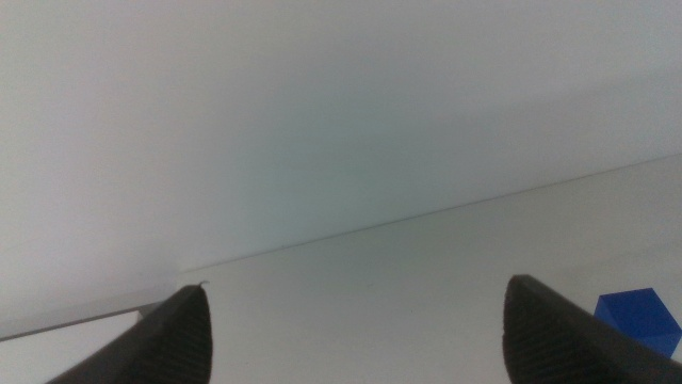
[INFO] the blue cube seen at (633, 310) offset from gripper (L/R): Right by 26.2 cm
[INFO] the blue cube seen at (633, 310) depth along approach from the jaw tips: 27.2 cm
